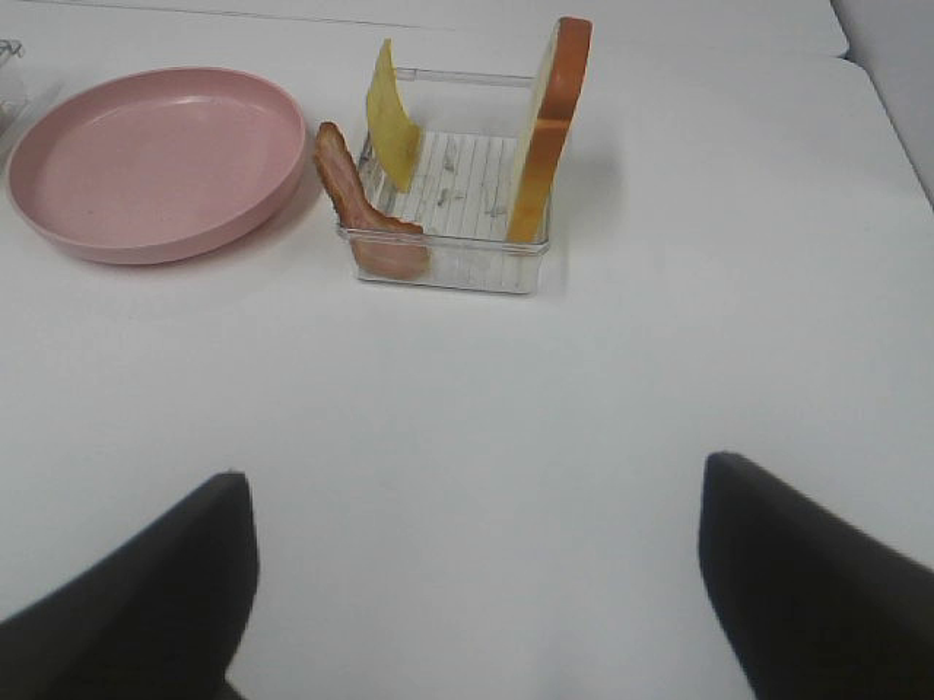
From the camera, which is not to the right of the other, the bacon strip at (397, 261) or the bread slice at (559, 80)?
the bacon strip
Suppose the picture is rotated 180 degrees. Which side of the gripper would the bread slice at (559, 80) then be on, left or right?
left
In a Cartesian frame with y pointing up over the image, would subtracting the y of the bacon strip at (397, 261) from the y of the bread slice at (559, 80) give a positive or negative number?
positive
